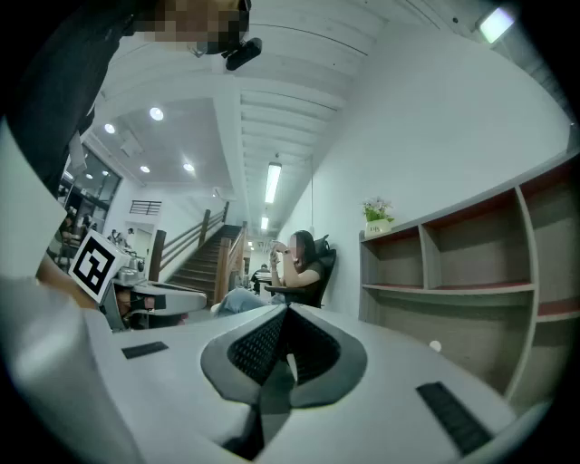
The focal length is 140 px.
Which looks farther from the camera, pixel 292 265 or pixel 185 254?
pixel 185 254

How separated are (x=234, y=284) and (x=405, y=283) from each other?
11.535ft

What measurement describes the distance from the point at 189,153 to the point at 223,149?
1.12 meters

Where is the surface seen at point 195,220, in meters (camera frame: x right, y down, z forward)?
(-2.734, -0.409, 3.481)

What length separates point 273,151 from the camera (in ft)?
6.87

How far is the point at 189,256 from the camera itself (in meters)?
2.90

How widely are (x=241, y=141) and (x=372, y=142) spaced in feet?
6.25

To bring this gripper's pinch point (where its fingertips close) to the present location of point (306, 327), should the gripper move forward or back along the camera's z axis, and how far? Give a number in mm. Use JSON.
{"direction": "back", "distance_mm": 22}

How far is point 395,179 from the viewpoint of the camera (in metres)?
0.57

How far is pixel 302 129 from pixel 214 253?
132.80 inches

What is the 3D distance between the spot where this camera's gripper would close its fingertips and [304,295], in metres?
0.82

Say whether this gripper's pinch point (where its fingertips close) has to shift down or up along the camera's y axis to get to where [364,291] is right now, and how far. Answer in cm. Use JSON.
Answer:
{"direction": "down", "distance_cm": 21.3}

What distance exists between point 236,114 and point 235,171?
3.768 ft

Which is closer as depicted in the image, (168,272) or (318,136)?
(318,136)

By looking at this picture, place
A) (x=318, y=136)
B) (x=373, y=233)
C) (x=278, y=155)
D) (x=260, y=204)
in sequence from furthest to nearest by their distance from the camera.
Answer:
(x=260, y=204) > (x=278, y=155) > (x=318, y=136) > (x=373, y=233)

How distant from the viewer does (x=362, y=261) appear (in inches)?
23.76

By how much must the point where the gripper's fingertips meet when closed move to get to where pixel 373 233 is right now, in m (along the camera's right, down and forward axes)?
(0.381, -0.059, 0.446)

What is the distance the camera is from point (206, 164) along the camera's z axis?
2.54 m

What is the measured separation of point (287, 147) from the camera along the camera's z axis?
78.15 inches

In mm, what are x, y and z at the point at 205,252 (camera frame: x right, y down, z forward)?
(-2224, 463, 3243)

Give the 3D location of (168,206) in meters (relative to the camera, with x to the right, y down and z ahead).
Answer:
(-2.960, -0.698, 2.636)

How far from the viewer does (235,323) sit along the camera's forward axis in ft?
0.24

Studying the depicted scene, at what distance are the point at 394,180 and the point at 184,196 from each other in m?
4.49

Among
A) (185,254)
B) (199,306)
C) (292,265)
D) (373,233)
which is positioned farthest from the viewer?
(185,254)

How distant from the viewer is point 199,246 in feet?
10.76

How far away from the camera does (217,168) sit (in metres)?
2.67

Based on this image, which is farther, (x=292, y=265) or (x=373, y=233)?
(x=292, y=265)
